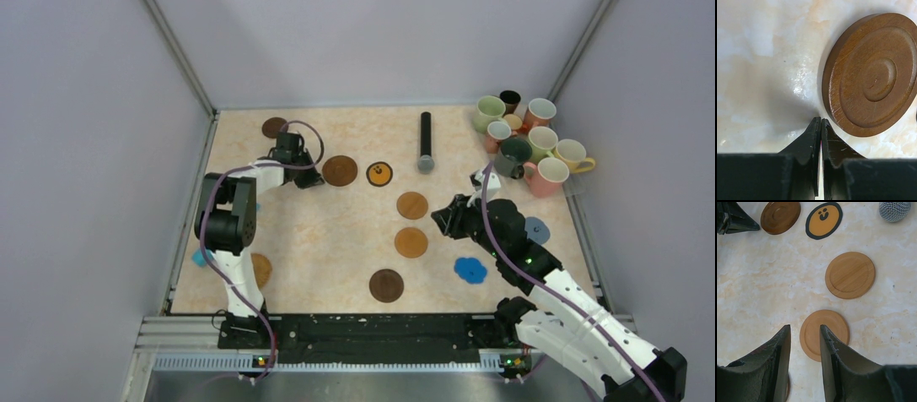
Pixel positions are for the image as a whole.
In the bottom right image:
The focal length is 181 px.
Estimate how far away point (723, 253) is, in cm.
49.7
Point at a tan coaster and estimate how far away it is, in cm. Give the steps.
Pixel: (850, 275)
Edge pixels: (825, 275), (875, 275)
Size in the image = 875 - 825 = 50 px
Actual size ≈ 8.9 cm
Depth = focal length · actual size / size in the image = 181 · 8.9 / 50 = 32.2 cm
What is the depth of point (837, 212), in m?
0.376
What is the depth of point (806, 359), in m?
0.320
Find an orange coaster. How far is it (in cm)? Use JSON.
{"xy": [812, 334], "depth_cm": 32.3}
